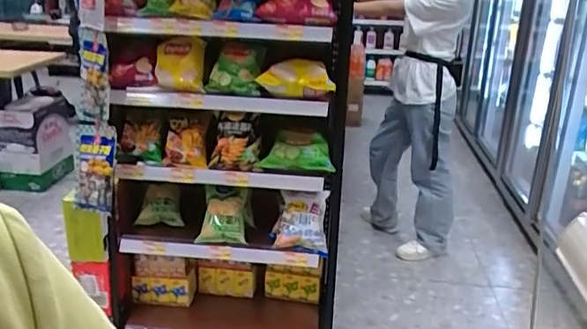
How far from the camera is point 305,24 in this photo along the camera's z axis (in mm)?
1546

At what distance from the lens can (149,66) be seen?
160.0cm

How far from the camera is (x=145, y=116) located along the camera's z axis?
5.735 feet

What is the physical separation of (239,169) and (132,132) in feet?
1.193

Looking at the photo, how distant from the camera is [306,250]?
1638 millimetres

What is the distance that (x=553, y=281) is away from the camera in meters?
2.046

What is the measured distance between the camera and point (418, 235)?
2591 mm

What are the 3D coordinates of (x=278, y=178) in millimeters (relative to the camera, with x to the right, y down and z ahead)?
(-43, 40, 1598)

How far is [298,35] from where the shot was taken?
1.647 meters

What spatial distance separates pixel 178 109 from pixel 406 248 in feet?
4.536

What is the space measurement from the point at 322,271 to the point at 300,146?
19.24 inches

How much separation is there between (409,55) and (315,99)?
124.0cm

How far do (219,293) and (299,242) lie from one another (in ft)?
1.489

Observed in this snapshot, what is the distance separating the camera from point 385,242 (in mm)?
2775

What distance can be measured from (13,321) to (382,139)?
8.420 feet

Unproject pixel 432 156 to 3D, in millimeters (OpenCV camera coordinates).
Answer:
(577, -35, 2250)

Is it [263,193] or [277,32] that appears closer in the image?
[277,32]

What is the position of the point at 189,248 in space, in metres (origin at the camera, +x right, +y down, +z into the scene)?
(-0.326, 0.265, 1.706)

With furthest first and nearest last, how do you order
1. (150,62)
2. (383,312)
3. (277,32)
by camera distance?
1. (383,312)
2. (150,62)
3. (277,32)

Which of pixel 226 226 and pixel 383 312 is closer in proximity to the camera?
pixel 226 226

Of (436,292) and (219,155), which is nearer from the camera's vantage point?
(219,155)

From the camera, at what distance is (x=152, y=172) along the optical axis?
5.364 feet

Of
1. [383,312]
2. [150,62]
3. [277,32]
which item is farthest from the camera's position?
[383,312]
